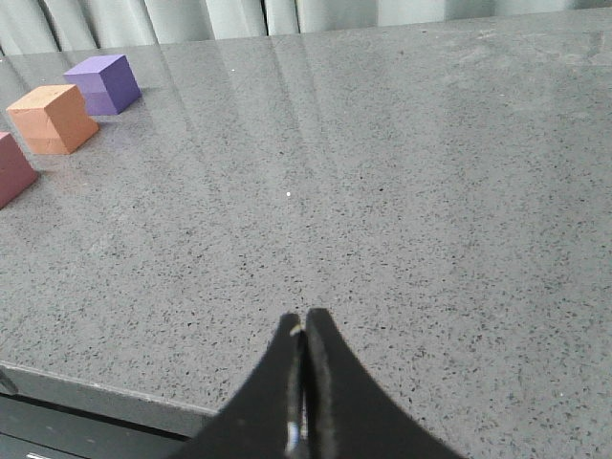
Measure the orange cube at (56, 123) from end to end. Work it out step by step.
Physical span ≈ 8.8 cm
Edges: (35, 88), (73, 150)
Span in pixels = √((73 − 35)² + (150 − 88)²) = 73 px
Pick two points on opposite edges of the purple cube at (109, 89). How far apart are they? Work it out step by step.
Physical span ≈ 8.4 cm
Edges: (89, 58), (122, 109)
Span in pixels = √((122 − 89)² + (109 − 58)²) = 61 px
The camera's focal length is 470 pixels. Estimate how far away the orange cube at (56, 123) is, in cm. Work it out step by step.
Depth = focal length × physical span ÷ span in pixels = 470 × 8.8 ÷ 73 = 56.7 cm
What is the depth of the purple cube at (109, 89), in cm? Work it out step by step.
Depth = focal length × physical span ÷ span in pixels = 470 × 8.4 ÷ 61 = 64.7 cm
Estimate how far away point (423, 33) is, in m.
0.67
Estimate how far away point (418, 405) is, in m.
0.25
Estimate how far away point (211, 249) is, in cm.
38.2
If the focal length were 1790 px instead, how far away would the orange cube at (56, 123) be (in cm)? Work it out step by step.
Depth = focal length × physical span ÷ span in pixels = 1790 × 8.8 ÷ 73 = 215.8 cm
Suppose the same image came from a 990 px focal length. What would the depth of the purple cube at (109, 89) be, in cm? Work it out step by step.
Depth = focal length × physical span ÷ span in pixels = 990 × 8.4 ÷ 61 = 136.3 cm
